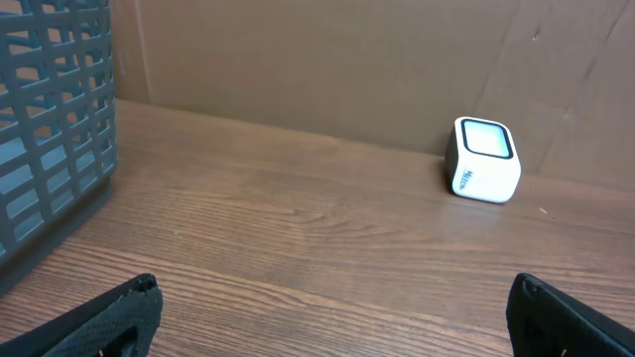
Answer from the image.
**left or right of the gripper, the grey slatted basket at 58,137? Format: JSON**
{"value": "left"}

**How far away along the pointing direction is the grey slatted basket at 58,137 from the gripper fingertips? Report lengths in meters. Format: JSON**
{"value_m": 0.184}

